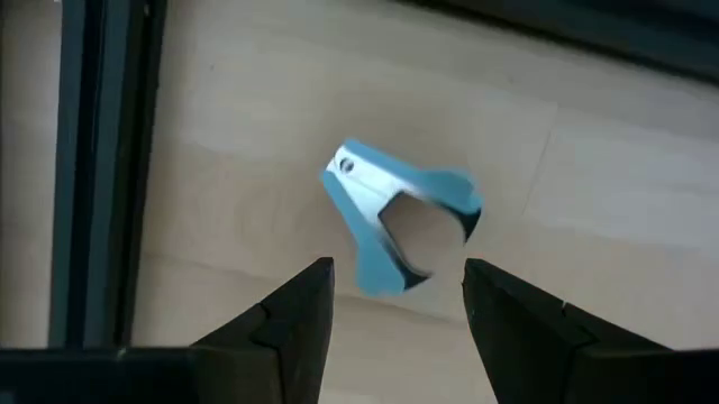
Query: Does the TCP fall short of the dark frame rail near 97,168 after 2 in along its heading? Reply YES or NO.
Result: NO
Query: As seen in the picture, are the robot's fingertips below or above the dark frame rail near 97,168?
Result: below
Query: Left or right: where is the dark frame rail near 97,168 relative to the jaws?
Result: left
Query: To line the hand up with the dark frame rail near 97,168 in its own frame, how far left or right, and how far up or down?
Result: left by 10 cm and up by 3 cm
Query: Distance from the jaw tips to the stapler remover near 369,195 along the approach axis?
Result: 2 cm
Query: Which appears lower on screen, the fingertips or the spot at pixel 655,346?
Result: the spot at pixel 655,346
